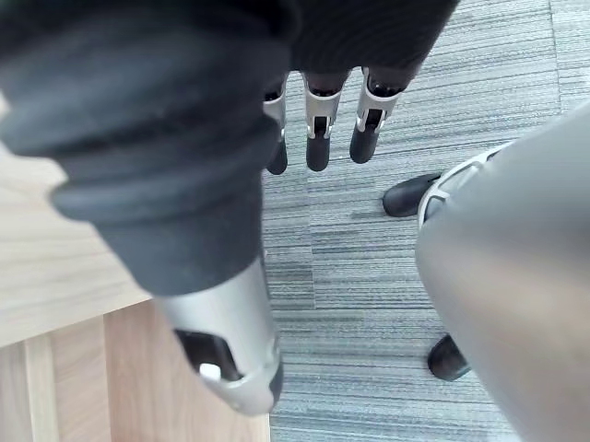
Check the photo: how much farther is the spot at (387, 282) than the spot at (525, 220), in centimetres? A rough figure will do. 40 cm.
Say whether the spot at (477, 70) sits closer to the lens than the spot at (35, 275) does. No.
Which of the two, the spot at (539, 104) or the spot at (20, 159), is further from the camera? The spot at (539, 104).
The spot at (289, 338) — depth, in centimetres? A rough figure will do. 60 cm.
Determine the distance from the spot at (289, 338) to the spot at (539, 104). [centimetres] A rough figure will do. 65 cm.
